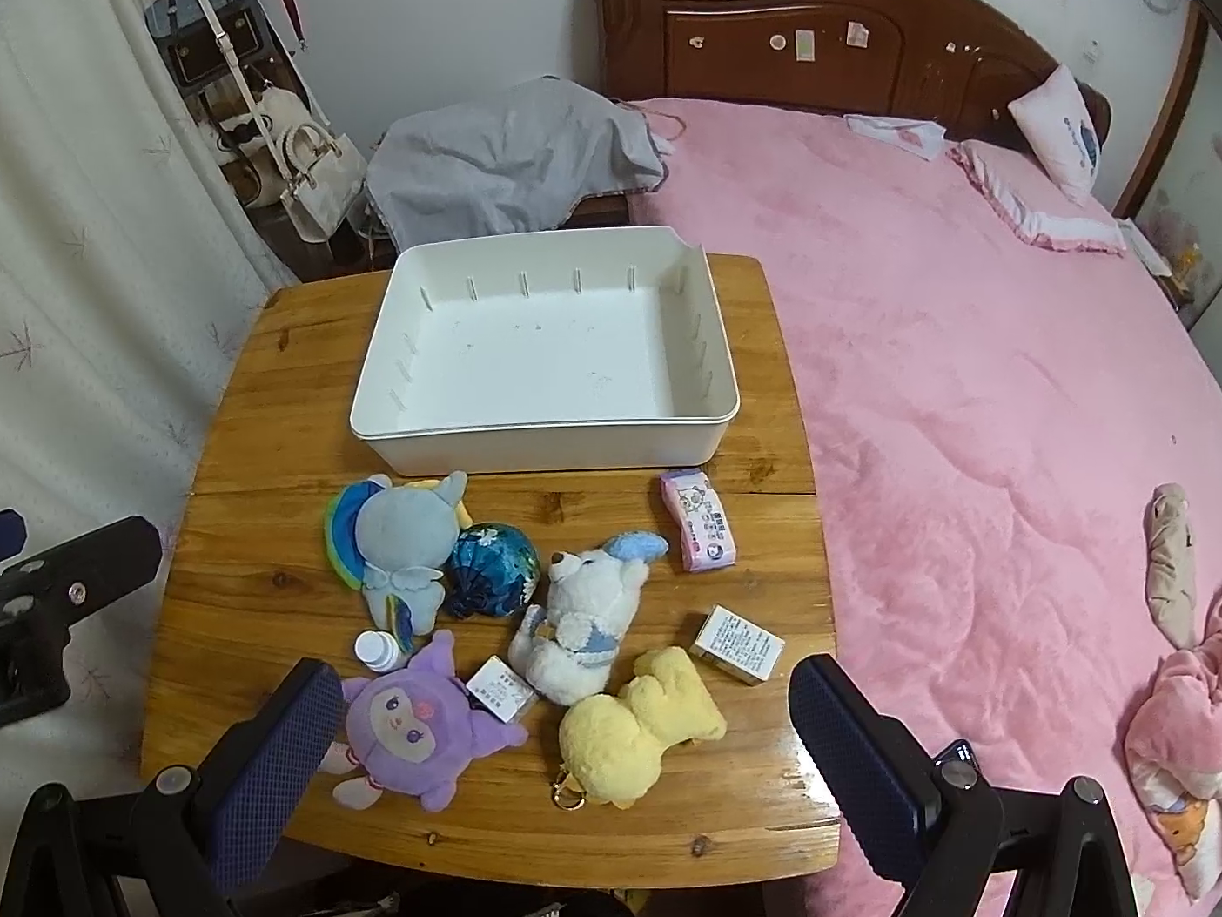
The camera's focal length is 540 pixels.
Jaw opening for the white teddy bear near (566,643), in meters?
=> Something like 0.059 m.
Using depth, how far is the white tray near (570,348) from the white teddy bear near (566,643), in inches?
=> Roughly 12.2 in.
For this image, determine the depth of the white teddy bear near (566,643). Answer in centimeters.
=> About 34.0 cm from the camera.
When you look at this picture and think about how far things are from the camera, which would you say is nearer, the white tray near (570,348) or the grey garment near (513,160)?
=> Looks like the white tray.
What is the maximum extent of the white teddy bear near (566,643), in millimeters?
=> Around 122 mm long.
